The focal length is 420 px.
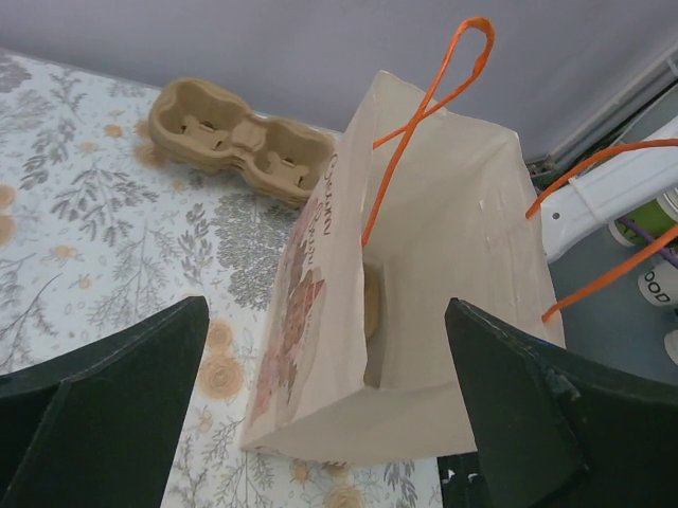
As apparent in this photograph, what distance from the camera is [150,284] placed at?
0.428 m

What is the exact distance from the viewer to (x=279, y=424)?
26.9 centimetres

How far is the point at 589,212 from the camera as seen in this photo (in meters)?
0.386

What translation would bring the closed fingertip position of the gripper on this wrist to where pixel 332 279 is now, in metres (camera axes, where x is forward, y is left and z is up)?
(0.088, -0.002, 0.005)

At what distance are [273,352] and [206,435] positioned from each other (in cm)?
11.0

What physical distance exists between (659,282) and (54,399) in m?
0.848

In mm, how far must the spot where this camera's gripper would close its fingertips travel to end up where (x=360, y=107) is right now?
192

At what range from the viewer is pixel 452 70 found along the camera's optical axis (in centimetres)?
59.7

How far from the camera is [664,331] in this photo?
0.674 meters

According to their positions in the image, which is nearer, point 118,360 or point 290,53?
point 118,360

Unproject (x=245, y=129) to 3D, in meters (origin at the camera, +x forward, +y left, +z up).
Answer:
(0.486, 0.100, 0.150)

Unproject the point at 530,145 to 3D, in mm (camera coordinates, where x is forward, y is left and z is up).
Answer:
(728, -352, 199)

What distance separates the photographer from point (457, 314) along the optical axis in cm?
13.8

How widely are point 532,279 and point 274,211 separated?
1.122 ft

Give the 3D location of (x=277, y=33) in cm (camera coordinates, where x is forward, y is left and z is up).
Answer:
(53.3, 6.9, 29.0)

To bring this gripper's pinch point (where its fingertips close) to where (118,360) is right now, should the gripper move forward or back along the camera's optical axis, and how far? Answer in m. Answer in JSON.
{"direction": "back", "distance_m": 0.062}

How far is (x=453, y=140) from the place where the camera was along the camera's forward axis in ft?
0.984

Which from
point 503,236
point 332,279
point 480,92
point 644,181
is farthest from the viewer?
point 480,92

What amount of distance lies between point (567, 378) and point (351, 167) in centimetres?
21.0

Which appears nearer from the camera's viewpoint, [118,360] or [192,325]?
[118,360]

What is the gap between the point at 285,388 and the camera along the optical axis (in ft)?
0.913

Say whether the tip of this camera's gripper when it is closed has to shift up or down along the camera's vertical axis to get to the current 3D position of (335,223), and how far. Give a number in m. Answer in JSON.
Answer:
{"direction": "up", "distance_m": 0.040}

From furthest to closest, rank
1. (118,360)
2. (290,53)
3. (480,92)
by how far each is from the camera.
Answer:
(480,92)
(290,53)
(118,360)

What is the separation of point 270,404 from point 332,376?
127mm

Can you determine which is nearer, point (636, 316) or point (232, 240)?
point (232, 240)

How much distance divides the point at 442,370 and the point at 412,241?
132 millimetres

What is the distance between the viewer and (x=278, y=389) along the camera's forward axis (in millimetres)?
296
